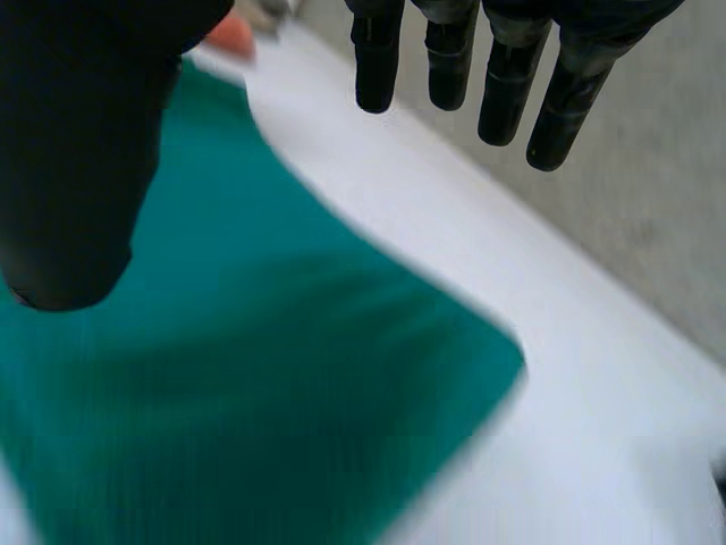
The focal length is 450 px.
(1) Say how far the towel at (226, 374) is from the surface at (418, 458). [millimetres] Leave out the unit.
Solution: 94
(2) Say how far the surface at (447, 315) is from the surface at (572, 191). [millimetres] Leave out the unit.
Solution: 434
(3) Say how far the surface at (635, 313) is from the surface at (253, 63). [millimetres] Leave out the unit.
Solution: 575
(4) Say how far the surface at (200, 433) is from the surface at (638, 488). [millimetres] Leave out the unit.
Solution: 262
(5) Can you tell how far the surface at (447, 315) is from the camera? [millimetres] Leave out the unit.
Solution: 307
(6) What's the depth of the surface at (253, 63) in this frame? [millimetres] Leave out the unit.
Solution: 553
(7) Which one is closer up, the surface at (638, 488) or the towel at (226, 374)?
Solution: towel at (226, 374)
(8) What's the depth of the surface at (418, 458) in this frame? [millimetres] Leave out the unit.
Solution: 203
